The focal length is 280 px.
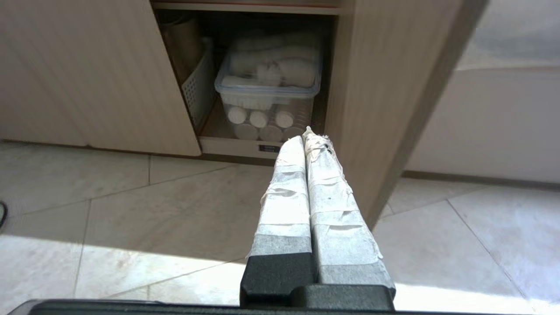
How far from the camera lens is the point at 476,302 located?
28.13 inches

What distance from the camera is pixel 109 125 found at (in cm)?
91.7

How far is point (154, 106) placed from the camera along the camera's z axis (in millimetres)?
821

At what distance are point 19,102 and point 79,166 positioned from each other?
0.267 m

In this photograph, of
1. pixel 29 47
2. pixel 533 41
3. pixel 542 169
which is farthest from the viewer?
pixel 542 169

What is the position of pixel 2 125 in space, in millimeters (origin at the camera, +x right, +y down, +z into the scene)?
(-987, -121, 985)

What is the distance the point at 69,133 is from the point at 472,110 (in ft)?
4.156

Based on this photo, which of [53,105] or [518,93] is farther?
[53,105]

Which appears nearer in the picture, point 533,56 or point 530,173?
point 533,56

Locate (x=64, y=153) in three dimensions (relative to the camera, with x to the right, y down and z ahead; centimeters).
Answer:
(-83.1, -2.2, 106.5)

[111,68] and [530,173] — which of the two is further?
[530,173]

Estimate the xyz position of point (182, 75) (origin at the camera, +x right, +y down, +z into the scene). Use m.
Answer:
(-0.314, -0.267, 0.893)

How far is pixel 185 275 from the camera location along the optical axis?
2.520 ft

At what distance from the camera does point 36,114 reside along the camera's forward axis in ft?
3.007

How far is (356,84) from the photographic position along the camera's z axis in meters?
0.444

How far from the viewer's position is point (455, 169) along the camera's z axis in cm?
91.8

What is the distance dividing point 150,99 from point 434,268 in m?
0.929

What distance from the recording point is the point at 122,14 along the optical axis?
24.15 inches

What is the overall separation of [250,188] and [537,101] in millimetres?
819

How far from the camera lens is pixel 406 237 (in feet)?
2.732

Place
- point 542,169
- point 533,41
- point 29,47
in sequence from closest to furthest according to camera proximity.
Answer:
point 533,41 → point 29,47 → point 542,169

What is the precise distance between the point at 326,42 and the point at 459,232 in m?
0.764

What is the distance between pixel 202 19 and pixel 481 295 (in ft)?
4.123
